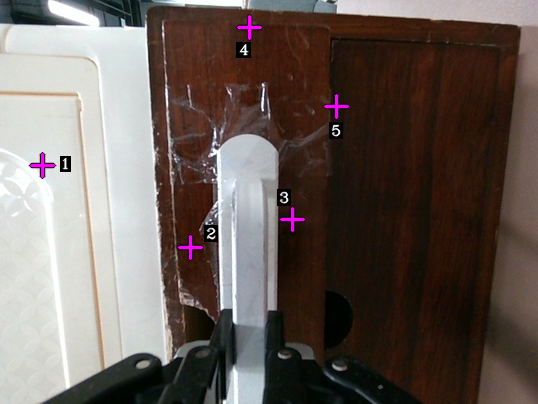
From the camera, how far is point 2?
175 millimeters
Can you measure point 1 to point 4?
137 millimeters
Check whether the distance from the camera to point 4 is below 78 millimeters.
no
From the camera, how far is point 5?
177 millimeters
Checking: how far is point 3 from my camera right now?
175 millimeters
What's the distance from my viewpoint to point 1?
182 millimeters
